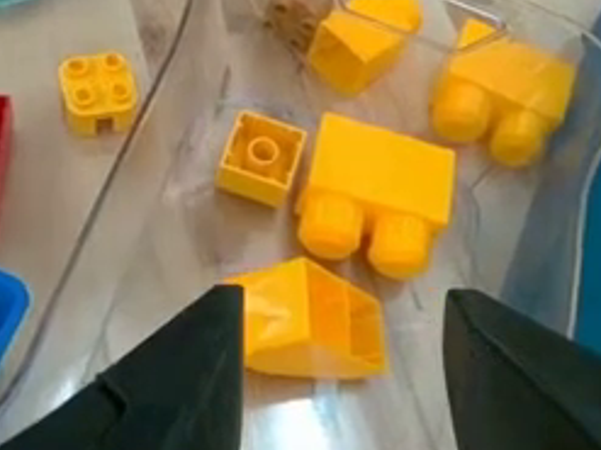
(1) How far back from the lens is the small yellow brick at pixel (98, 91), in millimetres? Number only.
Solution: 352
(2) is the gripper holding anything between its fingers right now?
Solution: No, nothing is clamped between the fingers.
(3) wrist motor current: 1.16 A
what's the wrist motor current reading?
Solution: 1.16 A
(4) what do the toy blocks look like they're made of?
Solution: Hard, shiny plastic
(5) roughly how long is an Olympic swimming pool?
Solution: 50 metres
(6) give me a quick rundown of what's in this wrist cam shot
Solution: Two dark gripper fingers are over several yellow toy bricks in what looks like a clear plastic container, with another small yellow brick off to the left and bits of red and blue at the edges.
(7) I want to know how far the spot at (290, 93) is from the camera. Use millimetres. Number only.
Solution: 399
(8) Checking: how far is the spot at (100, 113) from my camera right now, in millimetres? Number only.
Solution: 348
